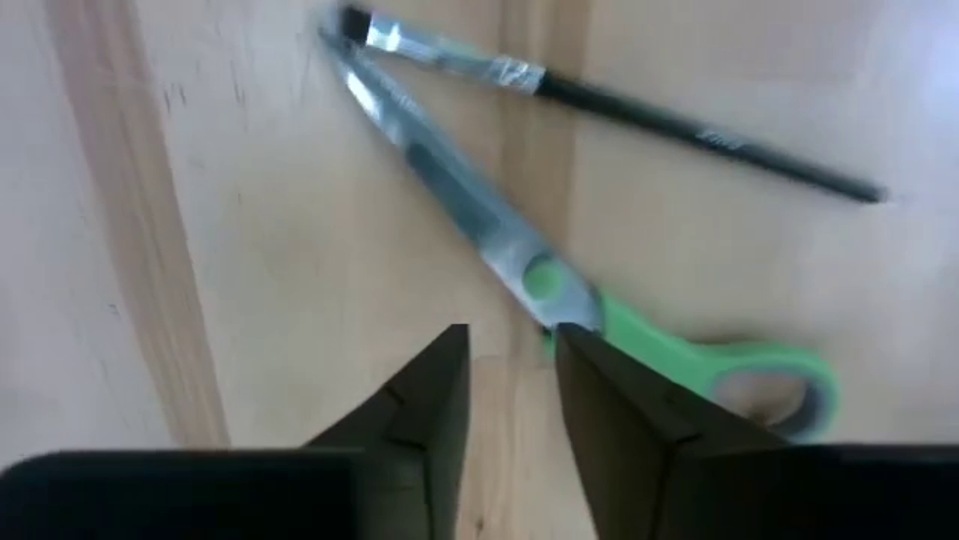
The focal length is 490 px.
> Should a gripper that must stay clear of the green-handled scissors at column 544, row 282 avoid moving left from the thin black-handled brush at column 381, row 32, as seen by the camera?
No.
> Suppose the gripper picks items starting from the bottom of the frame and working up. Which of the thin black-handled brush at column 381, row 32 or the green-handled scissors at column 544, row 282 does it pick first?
The green-handled scissors.
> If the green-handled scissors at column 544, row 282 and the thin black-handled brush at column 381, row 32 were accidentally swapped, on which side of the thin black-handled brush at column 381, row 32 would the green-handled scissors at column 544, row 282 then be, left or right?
Left.
